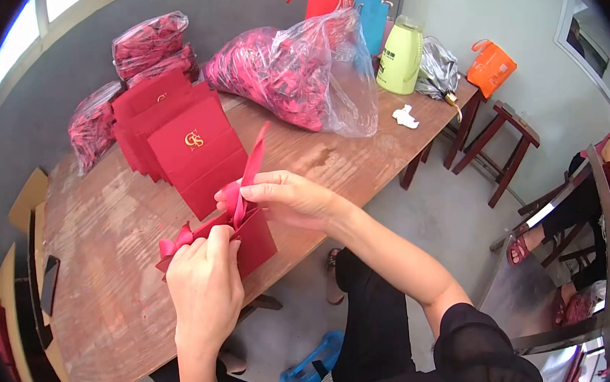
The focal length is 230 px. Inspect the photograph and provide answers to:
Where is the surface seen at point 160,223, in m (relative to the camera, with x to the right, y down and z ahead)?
(-0.285, 0.060, 0.373)

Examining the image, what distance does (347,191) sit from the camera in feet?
1.37

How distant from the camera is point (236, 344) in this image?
2.113 ft

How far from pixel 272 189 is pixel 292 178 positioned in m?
0.03

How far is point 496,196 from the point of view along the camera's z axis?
39.10 inches

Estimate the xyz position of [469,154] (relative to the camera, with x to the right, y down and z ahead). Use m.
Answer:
(0.946, -0.227, 1.034)

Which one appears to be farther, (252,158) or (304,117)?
(304,117)

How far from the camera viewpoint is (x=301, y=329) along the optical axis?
699 mm

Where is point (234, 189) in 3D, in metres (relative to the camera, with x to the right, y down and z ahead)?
(-0.075, -0.002, 0.232)

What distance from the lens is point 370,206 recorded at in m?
1.14

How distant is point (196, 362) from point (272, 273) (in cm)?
19.0

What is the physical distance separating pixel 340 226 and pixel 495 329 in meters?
0.24

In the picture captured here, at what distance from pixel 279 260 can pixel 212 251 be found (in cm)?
17.8

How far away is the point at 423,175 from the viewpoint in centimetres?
110.2

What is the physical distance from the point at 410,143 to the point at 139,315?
68.3cm

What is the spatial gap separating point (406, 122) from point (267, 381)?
96.7cm

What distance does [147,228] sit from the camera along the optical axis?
36.4 centimetres

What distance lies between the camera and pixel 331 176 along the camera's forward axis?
43.5cm

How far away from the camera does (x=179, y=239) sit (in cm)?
20.9
